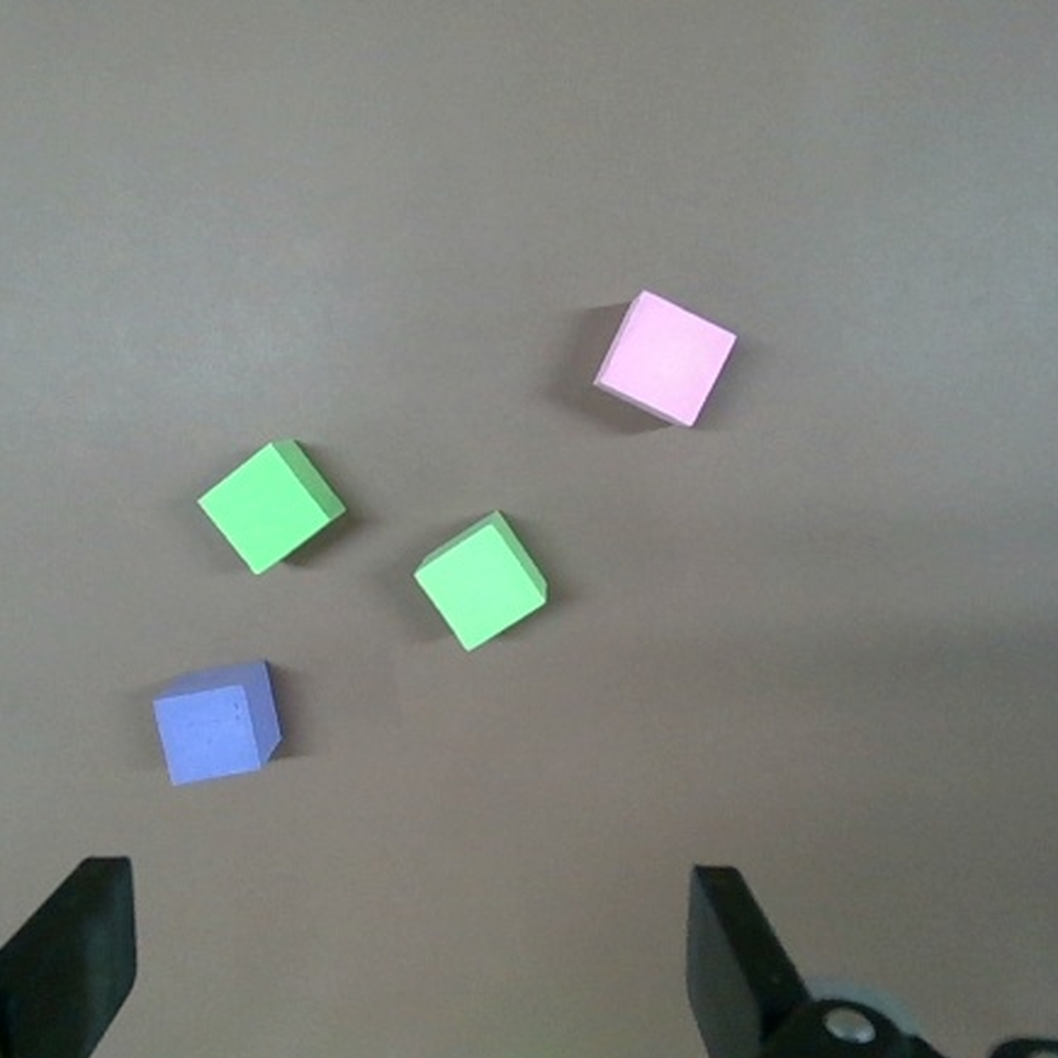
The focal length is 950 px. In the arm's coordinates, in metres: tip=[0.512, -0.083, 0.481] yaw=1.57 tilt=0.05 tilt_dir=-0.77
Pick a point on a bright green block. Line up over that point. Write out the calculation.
Bright green block: pixel (482, 582)
Spot straight below the gripper: (479, 574)
Error right in the picture ≈ 0.002 m
Error up in the picture ≈ -0.006 m
Picture right, in the arm's axes = (cos(yaw), sin(yaw)) = (cos(1.57), sin(1.57)) = (0.001, 1.000)
Picture up, in the arm's axes = (-sin(yaw), cos(yaw)) = (-1.000, 0.001)
Move = error right × picture right + error up × picture up = 0.002 × (0.001, 1.000) + (-0.006) × (-1.000, 0.001) = (0.006, 0.002) m
Goal = tip + move = (0.512, -0.083) + (0.006, 0.002) = (0.518, -0.081) m
Distance to move = √(0.006² + 0.002²) = 0.006 m
Lined up to begin with (within 0.02 m)? 0.006 < 0.02, so yes
